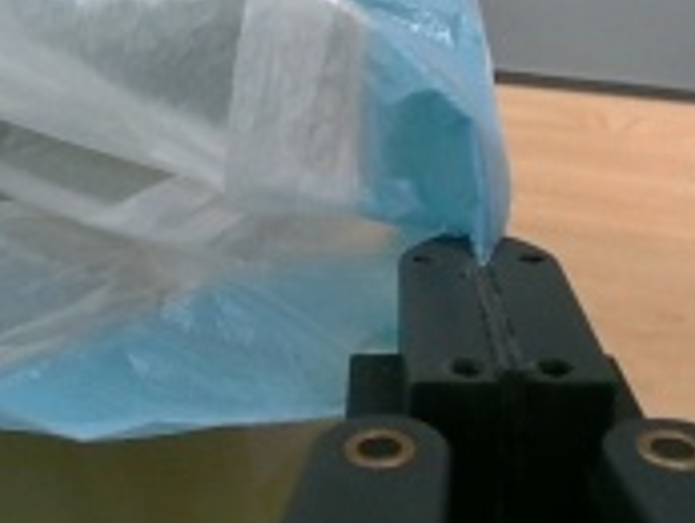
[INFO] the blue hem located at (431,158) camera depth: 12.8 cm
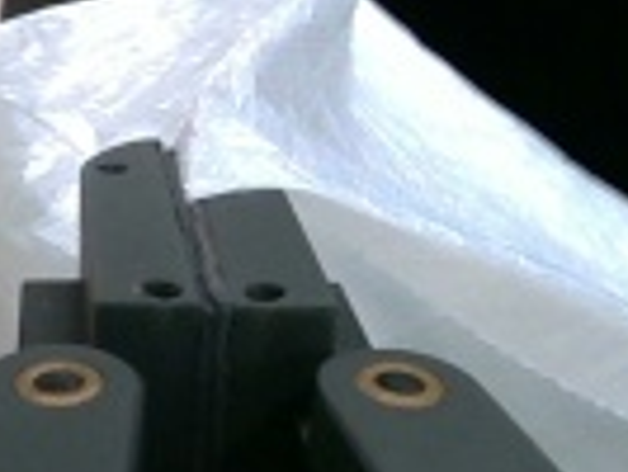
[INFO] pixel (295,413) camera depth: 8.9 cm
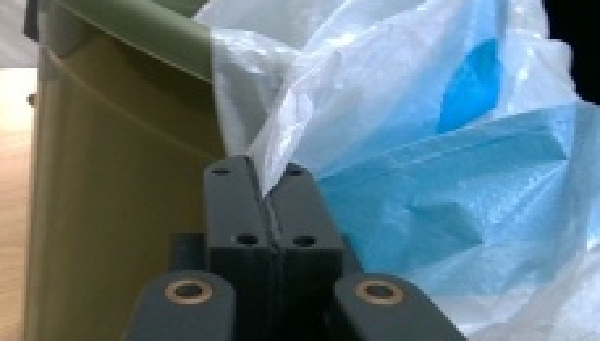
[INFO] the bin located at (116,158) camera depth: 16.5 cm
